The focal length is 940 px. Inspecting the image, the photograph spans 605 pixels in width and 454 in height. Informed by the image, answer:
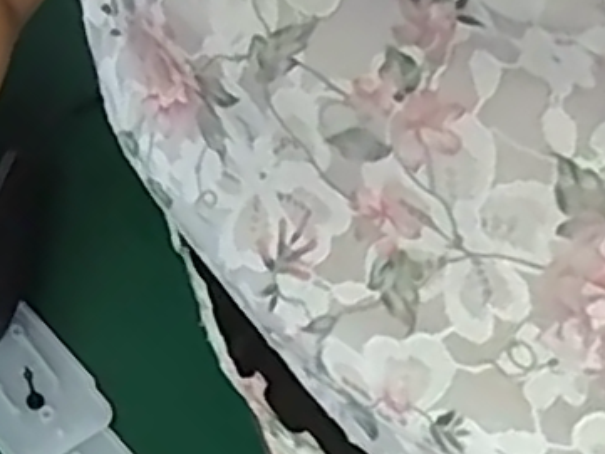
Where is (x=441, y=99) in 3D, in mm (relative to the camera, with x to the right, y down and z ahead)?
(26, -26, 208)

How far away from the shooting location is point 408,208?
0.210 meters

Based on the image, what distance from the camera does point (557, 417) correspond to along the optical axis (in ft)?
0.641

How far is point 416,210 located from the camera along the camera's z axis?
0.209 metres

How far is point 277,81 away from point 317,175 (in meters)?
0.023

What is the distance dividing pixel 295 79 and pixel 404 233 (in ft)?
0.134

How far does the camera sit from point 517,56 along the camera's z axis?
0.649ft

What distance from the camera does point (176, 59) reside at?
235 mm

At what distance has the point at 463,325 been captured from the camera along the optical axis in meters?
0.208

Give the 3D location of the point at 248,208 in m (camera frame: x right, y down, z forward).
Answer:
(-0.014, -0.005, 0.236)

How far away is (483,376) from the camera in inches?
8.01

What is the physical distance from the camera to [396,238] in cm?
21.4

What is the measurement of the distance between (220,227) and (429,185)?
57 mm

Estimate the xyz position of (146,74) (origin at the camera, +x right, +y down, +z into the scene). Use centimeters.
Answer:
(-4.2, -4.1, 25.2)

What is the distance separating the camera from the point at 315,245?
0.226 metres

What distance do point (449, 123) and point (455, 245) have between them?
25 mm
